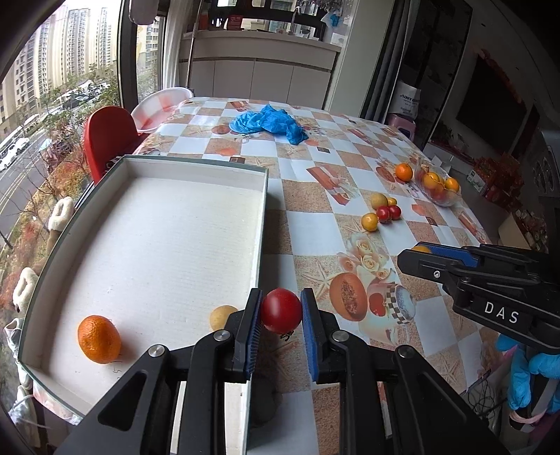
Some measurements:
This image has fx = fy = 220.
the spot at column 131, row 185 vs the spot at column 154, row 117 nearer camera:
spot at column 131, row 185
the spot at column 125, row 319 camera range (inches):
5.4
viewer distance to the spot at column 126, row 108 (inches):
33.4
